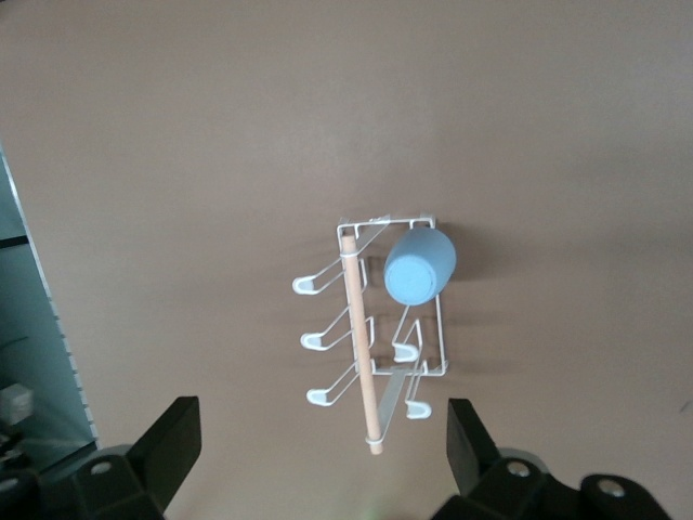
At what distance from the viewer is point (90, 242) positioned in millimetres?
742

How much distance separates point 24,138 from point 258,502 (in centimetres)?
78.2

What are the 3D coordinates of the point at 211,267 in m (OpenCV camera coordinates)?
(-0.225, 0.004, 0.681)

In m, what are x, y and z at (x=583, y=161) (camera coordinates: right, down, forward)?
(0.274, -0.121, 0.490)

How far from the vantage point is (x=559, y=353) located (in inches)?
21.94

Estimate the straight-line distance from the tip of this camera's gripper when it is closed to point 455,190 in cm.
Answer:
43.4

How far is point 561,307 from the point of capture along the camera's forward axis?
541 mm

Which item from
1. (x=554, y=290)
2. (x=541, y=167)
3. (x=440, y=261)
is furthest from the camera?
(x=554, y=290)

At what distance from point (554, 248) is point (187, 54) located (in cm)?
57.0

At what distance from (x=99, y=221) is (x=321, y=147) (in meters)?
0.431

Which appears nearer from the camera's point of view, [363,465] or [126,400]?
[363,465]

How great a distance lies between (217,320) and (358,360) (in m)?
0.352

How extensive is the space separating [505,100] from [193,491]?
0.889 metres

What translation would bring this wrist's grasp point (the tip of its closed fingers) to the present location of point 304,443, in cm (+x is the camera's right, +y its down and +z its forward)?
(-6.8, 24.7, 55.9)

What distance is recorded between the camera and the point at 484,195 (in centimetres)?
53.2

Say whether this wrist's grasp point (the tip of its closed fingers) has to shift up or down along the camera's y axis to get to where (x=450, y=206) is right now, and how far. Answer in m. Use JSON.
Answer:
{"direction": "up", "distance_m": 0.138}

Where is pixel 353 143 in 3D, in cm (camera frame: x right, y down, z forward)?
(0.5, -16.2, 56.3)

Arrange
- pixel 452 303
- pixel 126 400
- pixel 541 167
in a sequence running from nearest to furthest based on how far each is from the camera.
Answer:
1. pixel 541 167
2. pixel 452 303
3. pixel 126 400

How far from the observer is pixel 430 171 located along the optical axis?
1.786 ft

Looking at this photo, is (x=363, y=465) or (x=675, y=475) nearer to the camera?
(x=675, y=475)

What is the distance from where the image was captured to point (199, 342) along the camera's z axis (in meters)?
0.731

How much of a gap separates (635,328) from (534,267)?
0.144 metres

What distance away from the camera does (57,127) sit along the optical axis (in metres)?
0.698

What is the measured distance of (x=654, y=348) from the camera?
1.710ft

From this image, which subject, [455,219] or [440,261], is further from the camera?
[455,219]

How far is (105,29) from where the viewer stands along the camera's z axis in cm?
62.6

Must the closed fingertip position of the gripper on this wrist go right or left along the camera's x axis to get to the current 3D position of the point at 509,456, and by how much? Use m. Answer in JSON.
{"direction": "right", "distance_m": 0.053}
